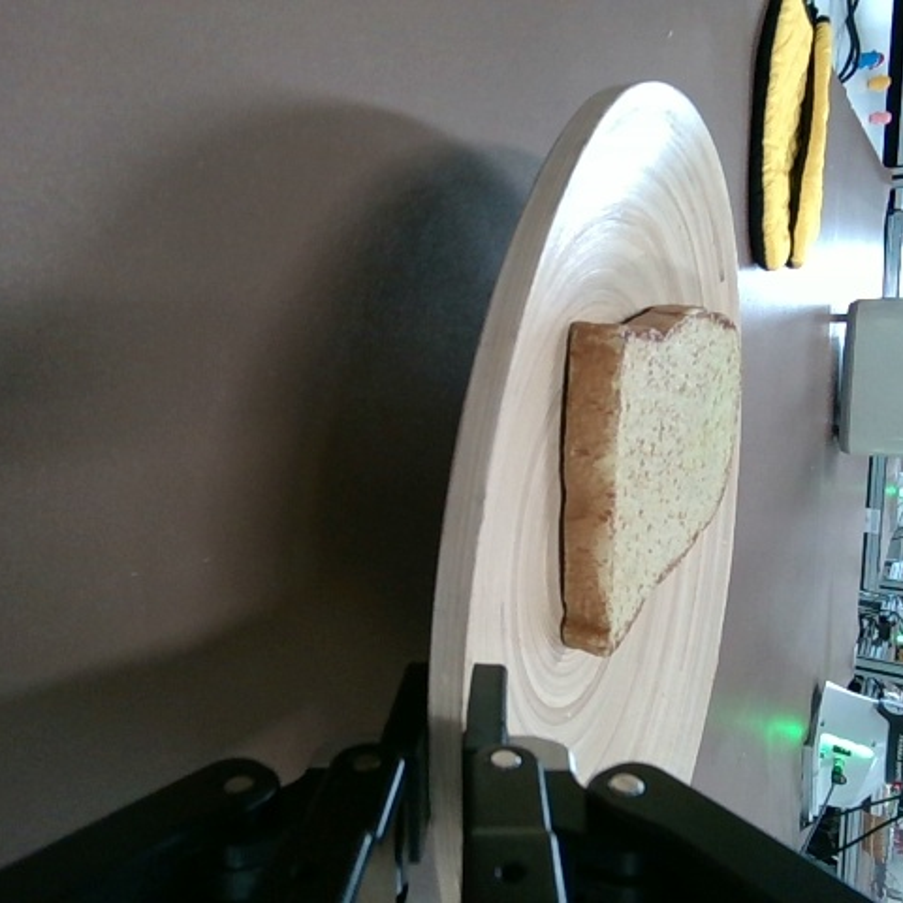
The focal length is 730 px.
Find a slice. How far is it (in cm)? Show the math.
Location: (653, 377)
Opposite edges: (651, 309), (651, 591)
Span in the image = 591 - 309 = 282 px
True span ~ 10.7 cm
Distance = focal length * true span / span in the image = 730 * 10.7 / 282 = 27.7 cm
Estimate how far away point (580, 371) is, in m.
0.233
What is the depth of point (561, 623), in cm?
25.3
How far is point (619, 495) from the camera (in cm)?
24.2
